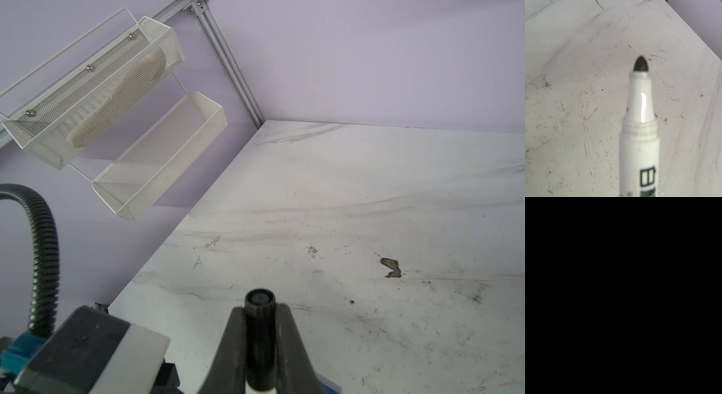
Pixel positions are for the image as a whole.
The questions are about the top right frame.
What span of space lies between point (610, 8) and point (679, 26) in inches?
8.80

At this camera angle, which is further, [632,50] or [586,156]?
[632,50]

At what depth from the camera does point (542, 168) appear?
0.25m

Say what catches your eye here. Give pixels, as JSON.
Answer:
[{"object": "black-tipped pen", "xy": [639, 147]}]

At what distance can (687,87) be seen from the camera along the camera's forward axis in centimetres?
43.3

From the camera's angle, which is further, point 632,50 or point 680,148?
point 632,50

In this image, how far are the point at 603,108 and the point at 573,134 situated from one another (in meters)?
0.07

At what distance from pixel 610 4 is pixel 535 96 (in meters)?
0.34

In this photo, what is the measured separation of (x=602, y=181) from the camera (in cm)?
26.0

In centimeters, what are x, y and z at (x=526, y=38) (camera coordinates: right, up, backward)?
(-17.4, 10.1, -36.8)

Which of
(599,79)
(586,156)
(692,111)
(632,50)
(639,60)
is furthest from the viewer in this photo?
(632,50)

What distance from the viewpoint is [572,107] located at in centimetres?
31.4

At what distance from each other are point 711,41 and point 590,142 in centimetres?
55.0

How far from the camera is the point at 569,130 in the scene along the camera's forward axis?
290 millimetres

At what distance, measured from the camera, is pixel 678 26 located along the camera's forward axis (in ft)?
1.94

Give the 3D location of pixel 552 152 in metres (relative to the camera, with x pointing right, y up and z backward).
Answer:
(-0.095, -0.069, -0.264)

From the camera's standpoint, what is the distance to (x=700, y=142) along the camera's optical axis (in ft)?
1.16

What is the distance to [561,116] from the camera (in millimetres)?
299
